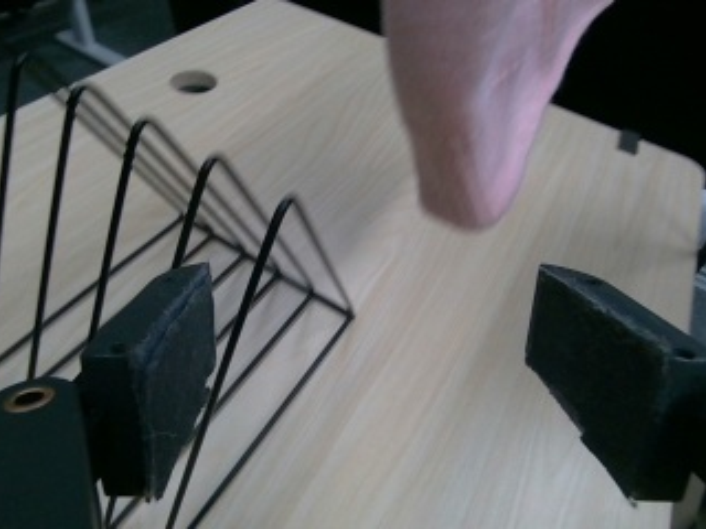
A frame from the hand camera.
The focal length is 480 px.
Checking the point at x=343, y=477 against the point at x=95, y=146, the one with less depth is the point at x=343, y=477.
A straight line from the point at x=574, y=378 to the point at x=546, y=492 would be 241mm long.
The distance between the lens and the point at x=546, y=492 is 288mm.
